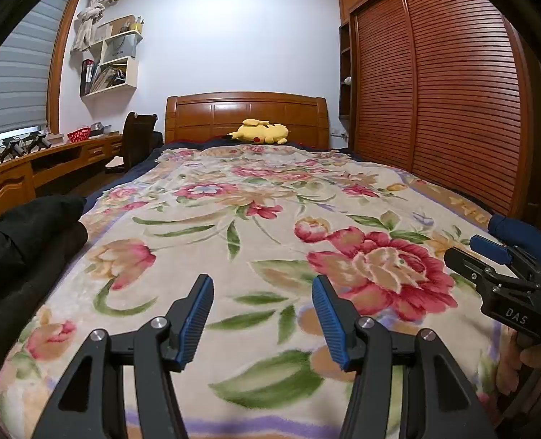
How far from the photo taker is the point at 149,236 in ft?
1.309

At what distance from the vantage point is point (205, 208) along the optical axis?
54.8 centimetres

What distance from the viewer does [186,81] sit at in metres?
1.637

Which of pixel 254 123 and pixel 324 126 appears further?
pixel 324 126

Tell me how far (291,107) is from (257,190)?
147.2 cm

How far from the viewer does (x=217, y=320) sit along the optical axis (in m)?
0.229

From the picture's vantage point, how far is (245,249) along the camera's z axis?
14.89 inches

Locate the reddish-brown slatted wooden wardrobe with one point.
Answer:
[446, 102]

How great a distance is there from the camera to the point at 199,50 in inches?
60.18

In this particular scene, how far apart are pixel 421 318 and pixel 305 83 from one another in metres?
2.163

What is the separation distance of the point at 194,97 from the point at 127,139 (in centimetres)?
92.0

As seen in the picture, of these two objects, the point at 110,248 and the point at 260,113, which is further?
the point at 260,113

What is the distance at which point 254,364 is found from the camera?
0.582 ft

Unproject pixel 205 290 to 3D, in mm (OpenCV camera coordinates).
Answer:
(-32, 35, 101)

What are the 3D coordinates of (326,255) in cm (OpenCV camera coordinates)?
(9.8, 6.2, 37.2)

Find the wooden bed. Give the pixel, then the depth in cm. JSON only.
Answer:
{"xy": [246, 113], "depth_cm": 177.2}

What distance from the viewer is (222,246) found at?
38.6 centimetres

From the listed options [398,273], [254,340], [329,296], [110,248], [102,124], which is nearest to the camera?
[329,296]

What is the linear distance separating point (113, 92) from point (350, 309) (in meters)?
2.418

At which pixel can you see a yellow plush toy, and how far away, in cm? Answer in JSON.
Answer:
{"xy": [262, 132], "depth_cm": 163.3}
